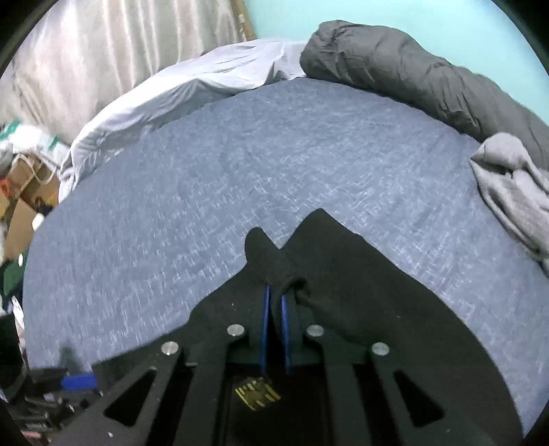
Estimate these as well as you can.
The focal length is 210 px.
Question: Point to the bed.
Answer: 275,154

